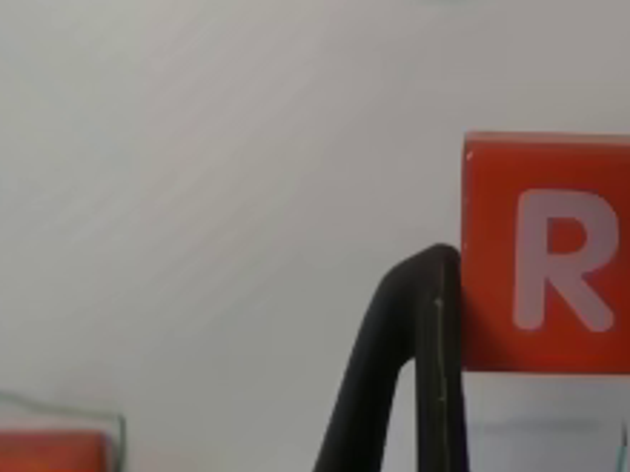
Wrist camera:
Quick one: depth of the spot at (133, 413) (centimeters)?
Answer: Maybe 21.3 cm.
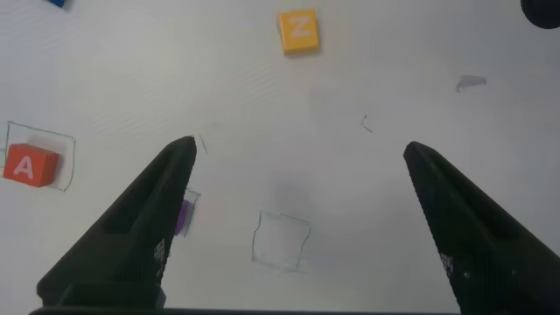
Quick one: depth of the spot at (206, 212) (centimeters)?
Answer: Maybe 26.2 cm.
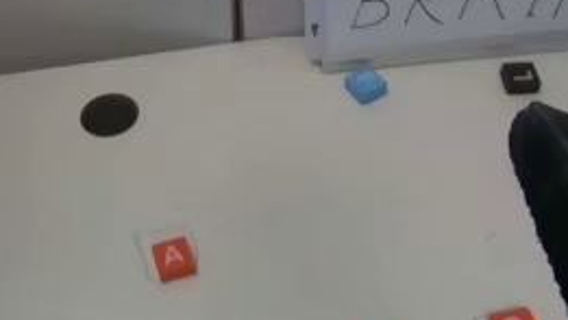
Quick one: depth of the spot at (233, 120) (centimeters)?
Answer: Maybe 68.6 cm.
